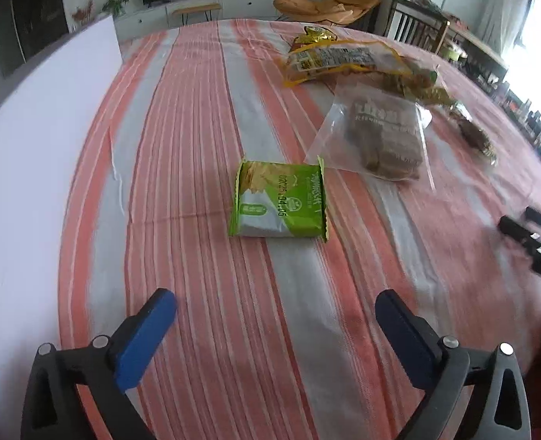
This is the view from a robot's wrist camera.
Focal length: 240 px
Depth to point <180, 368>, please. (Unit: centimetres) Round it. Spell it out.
Nine centimetres.
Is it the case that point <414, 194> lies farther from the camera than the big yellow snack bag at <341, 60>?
No.
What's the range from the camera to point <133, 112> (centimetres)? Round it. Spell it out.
Nineteen centimetres.
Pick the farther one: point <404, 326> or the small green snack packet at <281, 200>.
The small green snack packet at <281, 200>.
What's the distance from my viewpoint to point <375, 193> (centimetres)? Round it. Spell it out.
Fifteen centimetres.
